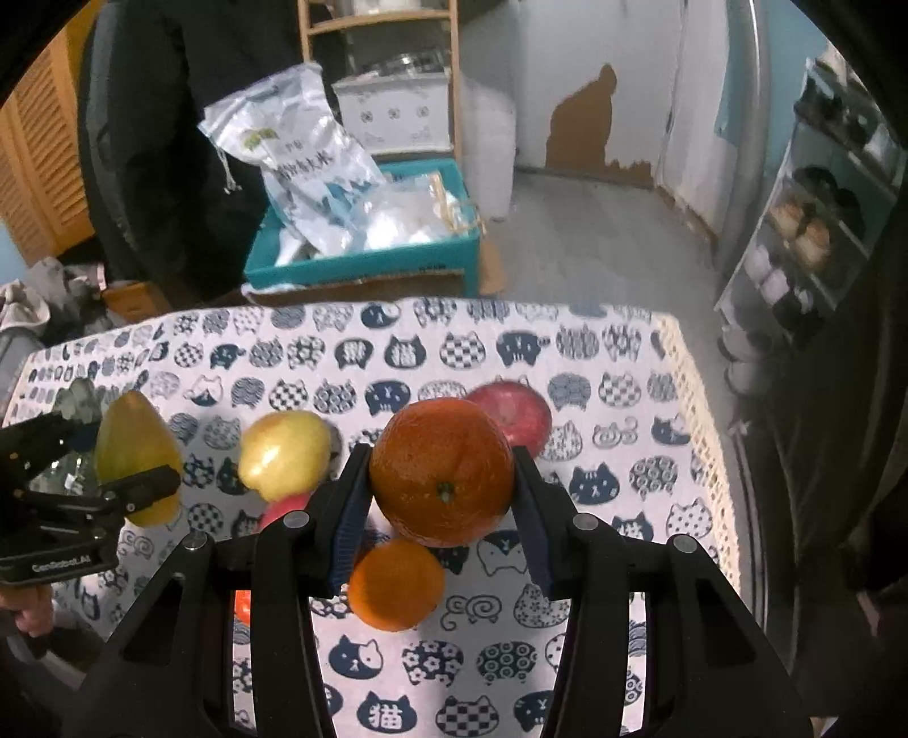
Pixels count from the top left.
Question: Suppose the orange @ (442, 462) and the red apple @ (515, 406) traded spots. Would the orange @ (442, 462) then be farther from the camera than the red apple? Format: JSON
Answer: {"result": "yes"}

Question: With only the camera's flash as light, would the orange @ (442, 462) receive less flash light than the red apple? Format: JSON
Answer: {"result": "no"}

